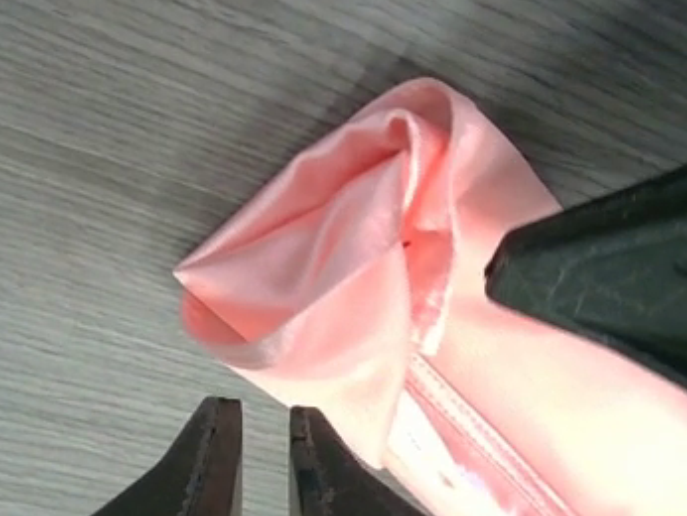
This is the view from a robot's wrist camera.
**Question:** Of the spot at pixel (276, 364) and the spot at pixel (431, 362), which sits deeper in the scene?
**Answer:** The spot at pixel (431, 362).

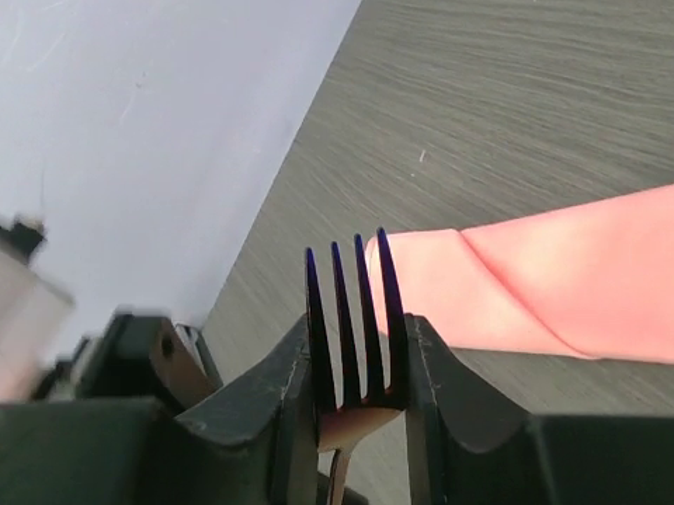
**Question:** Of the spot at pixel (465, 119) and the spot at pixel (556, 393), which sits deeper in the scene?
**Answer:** The spot at pixel (465, 119).

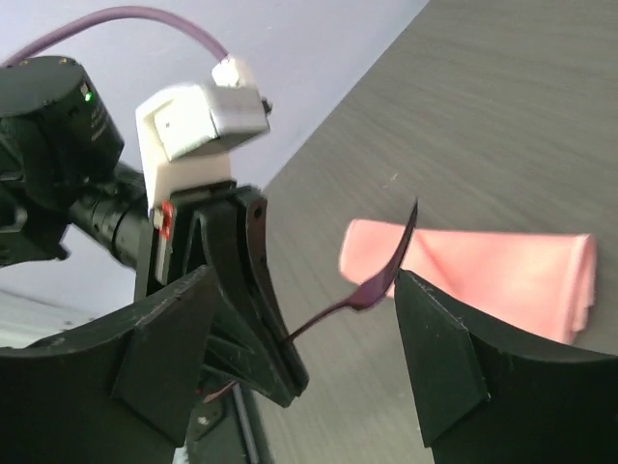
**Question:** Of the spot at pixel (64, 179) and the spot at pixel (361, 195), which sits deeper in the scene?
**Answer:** The spot at pixel (361, 195).

